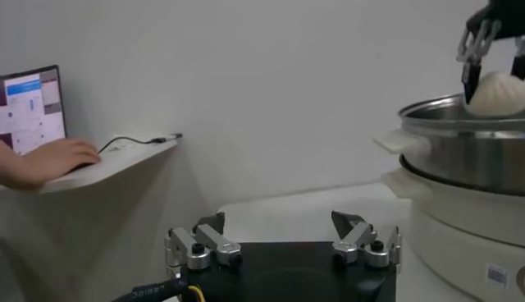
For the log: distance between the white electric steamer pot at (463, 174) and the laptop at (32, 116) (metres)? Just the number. 0.962
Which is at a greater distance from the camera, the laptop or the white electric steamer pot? laptop
